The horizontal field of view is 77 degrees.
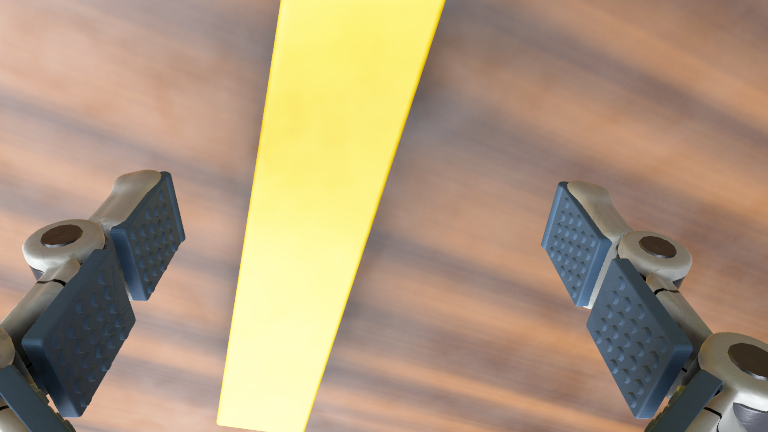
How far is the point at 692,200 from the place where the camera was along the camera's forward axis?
217 millimetres

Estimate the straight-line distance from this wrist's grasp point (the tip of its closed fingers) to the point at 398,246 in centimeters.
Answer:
8.9

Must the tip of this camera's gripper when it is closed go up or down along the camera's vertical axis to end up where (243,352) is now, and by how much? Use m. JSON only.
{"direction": "down", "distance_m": 0.063}

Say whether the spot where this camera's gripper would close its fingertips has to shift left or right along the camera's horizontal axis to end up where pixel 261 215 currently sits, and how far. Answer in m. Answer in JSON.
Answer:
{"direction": "left", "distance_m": 0.039}

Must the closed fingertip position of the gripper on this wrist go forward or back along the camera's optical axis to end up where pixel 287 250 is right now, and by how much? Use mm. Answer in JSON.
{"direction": "forward", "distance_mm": 43}

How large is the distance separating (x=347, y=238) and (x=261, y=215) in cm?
3.2

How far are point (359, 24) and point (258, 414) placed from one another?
0.193 metres

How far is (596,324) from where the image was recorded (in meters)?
0.114

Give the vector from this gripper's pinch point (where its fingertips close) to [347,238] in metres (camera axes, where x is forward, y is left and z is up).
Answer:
(0.041, 0.009, -0.011)

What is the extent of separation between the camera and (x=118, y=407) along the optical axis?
289 mm

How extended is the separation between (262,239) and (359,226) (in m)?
0.037

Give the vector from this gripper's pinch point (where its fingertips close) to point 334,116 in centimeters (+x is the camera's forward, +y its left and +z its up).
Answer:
(1.4, 1.1, 2.9)

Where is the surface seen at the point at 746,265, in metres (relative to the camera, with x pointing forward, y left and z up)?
(0.239, -0.180, -0.025)

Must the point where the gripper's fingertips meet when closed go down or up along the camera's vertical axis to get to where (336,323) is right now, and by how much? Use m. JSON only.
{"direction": "down", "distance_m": 0.048}

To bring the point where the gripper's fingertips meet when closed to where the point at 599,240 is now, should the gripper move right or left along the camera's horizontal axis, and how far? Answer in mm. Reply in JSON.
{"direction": "right", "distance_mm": 55}

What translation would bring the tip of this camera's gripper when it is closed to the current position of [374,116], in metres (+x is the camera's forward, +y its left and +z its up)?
(0.014, -0.002, 0.029)

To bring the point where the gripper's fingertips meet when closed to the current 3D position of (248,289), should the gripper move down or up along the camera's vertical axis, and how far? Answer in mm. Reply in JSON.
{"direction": "down", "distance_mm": 32}

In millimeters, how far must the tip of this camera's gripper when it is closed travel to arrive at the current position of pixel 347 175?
30

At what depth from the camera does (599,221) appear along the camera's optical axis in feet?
0.388

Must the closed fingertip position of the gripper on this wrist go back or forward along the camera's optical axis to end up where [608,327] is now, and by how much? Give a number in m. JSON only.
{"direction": "back", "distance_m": 0.031}
